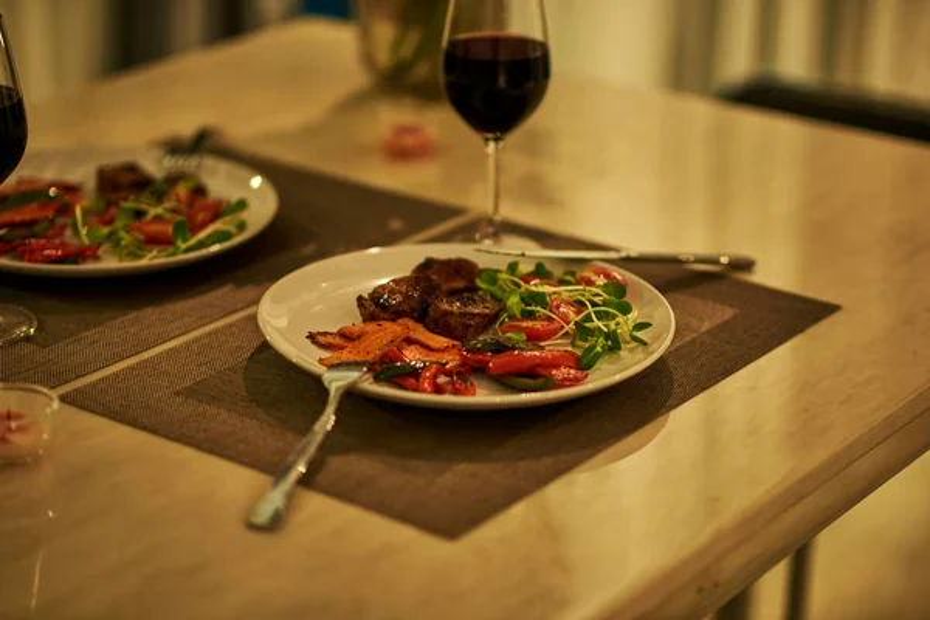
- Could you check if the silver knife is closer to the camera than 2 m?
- Yep.
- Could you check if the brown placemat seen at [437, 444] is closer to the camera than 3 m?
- Yep.
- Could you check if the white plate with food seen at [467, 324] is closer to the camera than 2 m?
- Yep.
